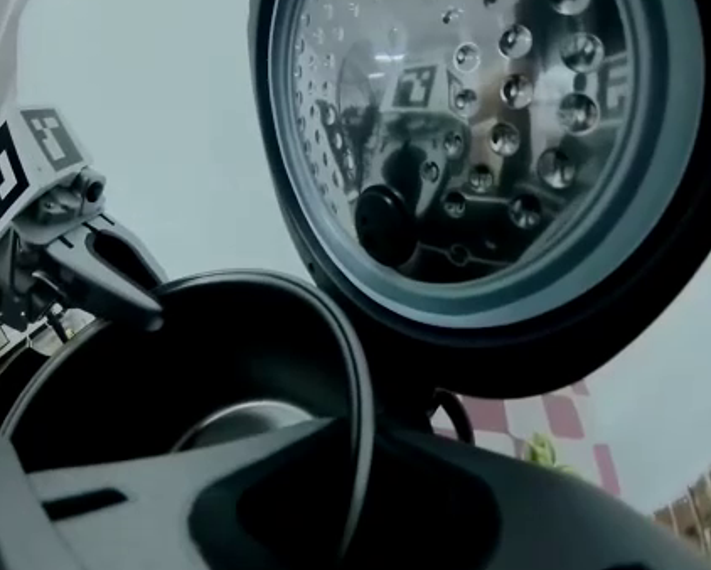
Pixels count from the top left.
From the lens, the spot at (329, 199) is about 7.0 inches away.
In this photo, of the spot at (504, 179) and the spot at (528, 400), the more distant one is the spot at (528, 400).
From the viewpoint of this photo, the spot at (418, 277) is 5.2 inches away.
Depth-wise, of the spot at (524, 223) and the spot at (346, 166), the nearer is the spot at (524, 223).
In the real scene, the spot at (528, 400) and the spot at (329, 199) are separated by 16.0 inches, point to point.
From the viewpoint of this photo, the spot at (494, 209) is 3.4 inches away.
